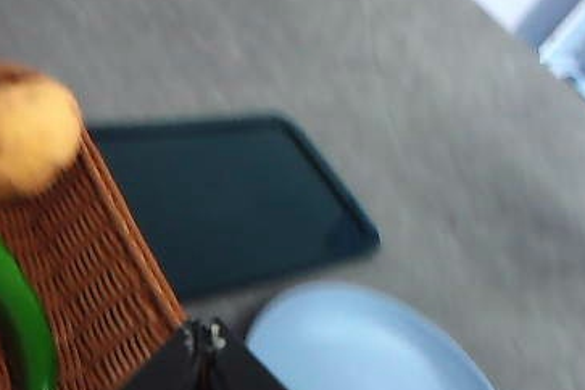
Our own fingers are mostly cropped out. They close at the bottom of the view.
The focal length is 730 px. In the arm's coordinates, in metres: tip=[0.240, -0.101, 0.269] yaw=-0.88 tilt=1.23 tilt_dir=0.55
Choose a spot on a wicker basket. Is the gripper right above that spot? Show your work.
Wicker basket: pixel (102, 276)
Spot straight below the gripper: below the image
Offset right in the image ~ 0.020 m
Offset up in the image ~ 0.213 m
Image right, in the arm's axes = (cos(yaw), sin(yaw)) = (cos(-0.88), sin(-0.88)) = (0.637, -0.771)
Image up, in the arm's axes = (-sin(yaw), cos(yaw)) = (0.771, 0.637)
Move = offset right * image right + offset up * image up = 0.020 * (0.637, -0.771) + 0.213 * (0.771, 0.637) = (0.177, 0.120) m
Goal = tip + move = (0.240, -0.101) + (0.177, 0.120) = (0.417, 0.019) m
Length of the move = sqrt(0.177**2 + 0.120**2) = 0.214 m
Lined up (within 0.02 m)? 0.214 >= 0.02, so no
